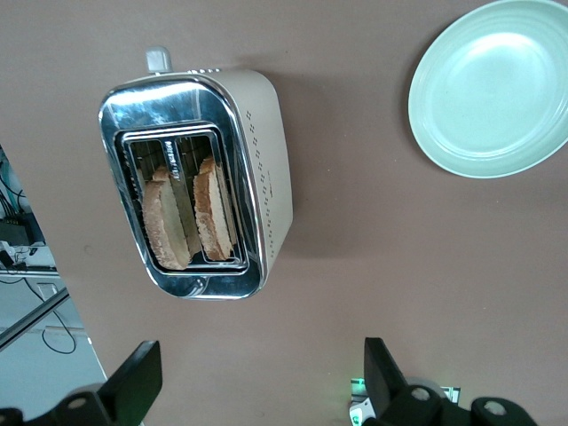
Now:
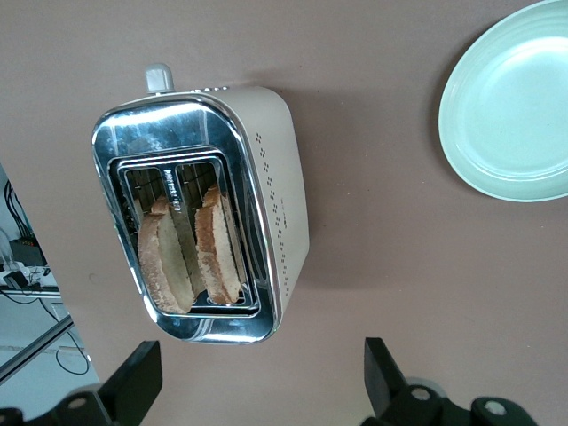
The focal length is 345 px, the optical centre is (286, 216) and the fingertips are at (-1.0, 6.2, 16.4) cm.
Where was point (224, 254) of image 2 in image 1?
[218, 216]
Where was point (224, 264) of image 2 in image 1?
[218, 225]
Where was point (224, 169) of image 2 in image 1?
[218, 141]
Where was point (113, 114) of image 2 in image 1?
[119, 90]
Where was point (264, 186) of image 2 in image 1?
[253, 158]
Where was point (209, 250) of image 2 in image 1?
[205, 211]
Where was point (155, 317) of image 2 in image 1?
[154, 276]
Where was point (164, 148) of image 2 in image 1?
[165, 122]
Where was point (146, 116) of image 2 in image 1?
[150, 93]
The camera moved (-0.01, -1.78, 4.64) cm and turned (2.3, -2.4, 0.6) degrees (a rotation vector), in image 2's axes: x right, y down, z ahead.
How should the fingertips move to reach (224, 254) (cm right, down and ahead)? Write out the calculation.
Match in image 1: (218, 216)
Lens distortion: small
Corrected for the turn = (218, 216) rotated by (-2.3, 2.4, -0.6) degrees = (233, 230)
Disparity in y = 230 - 254 = -24 px
Pixels from centre = 230 - 216 = 14 px
Depth = (focal length * move down - pixels from centre * move ahead) / disparity = (345 * (-1.78) - 14 * 4.64) / (-24) = (-614.1 - 64.96) / (-24) = -679.06 / (-24) = 28.3 cm
Right of the camera = (x - centre x) * depth / focal length = (224 - 286) * 28.3 / 345 = -5.1 cm
Down from the camera = (y - centre y) * depth / focal length = (254 - 216) * 28.3 / 345 = 3.1 cm
Offset = (right, down, depth) - fingertips = (-5.1, 3.1, 28.3) - (-1.0, 6.2, 16.4) = (-4.1, -3.1, 11.9) cm
Would closing now pinch that exact spot? no
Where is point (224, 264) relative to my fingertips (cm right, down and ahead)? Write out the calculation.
Match in image 1: (218, 225)
Lens distortion: small
Corrected for the turn = (218, 225) rotated by (-2.3, 2.4, -0.6) degrees = (233, 239)
Disparity in y = 239 - 264 = -25 px
Pixels from centre = 239 - 216 = 23 px
Depth = (focal length * move down - pixels from centre * move ahead) / disparity = (345 * (-1.78) - 23 * 4.64) / (-25) = (-614.1 - 106.72) / (-25) = -720.82 / (-25) = 28.8 cm
Right of the camera = (x - centre x) * depth / focal length = (224 - 286) * 28.8 / 345 = -5.2 cm
Down from the camera = (y - centre y) * depth / focal length = (264 - 216) * 28.8 / 345 = 4.0 cm
Offset = (right, down, depth) - fingertips = (-5.2, 4.0, 28.8) - (-1.0, 6.2, 16.4) = (-4.2, -2.2, 12.4) cm
Would closing now pinch that exact spot? no
